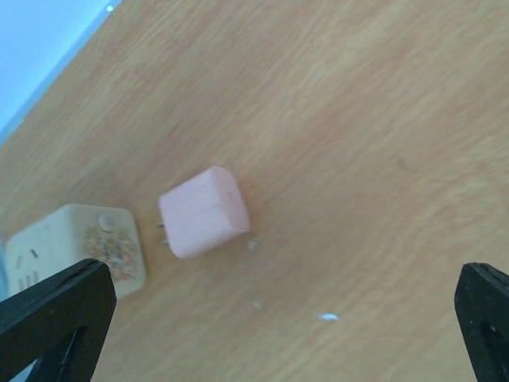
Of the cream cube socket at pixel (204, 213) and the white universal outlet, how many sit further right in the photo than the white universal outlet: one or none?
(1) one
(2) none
(1)
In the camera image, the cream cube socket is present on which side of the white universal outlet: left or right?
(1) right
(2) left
(1)
